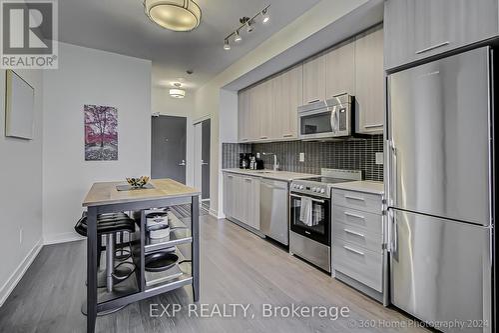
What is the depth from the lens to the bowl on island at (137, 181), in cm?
228.5
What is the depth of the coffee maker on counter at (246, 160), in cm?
486.3
